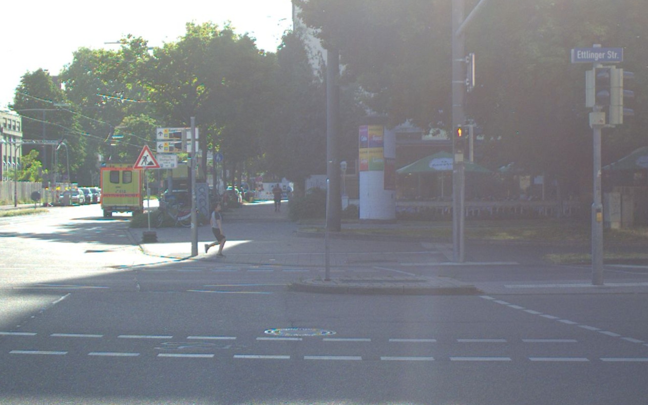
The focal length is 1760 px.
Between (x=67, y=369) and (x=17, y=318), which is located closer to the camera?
(x=67, y=369)

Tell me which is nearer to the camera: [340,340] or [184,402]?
[184,402]

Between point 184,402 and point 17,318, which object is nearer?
point 184,402

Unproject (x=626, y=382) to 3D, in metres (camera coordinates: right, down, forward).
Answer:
(2.55, 1.51, 14.86)

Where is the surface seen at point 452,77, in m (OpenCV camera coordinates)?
(3.32, -3.20, 45.45)

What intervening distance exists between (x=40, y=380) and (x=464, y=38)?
3211cm

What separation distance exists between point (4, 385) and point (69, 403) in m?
1.41

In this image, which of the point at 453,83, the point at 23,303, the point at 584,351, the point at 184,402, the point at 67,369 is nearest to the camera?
the point at 184,402

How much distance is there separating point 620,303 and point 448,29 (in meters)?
23.9

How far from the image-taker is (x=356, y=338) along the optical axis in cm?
1858

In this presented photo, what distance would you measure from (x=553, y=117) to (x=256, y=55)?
1221 inches

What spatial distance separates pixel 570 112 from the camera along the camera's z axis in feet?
157

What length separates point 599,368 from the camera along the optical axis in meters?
15.8

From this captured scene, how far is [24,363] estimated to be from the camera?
51.0ft

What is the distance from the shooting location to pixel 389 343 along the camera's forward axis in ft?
59.0

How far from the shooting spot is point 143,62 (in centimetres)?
7883

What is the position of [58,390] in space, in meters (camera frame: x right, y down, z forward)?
(-2.07, 1.46, 13.68)

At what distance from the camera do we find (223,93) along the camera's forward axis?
76.7 metres

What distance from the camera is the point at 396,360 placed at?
53.8 ft

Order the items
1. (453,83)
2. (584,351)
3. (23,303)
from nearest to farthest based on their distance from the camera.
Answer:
1. (584,351)
2. (23,303)
3. (453,83)

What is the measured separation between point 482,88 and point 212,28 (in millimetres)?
38644

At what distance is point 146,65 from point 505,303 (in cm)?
5716

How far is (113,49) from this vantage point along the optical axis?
7941 cm
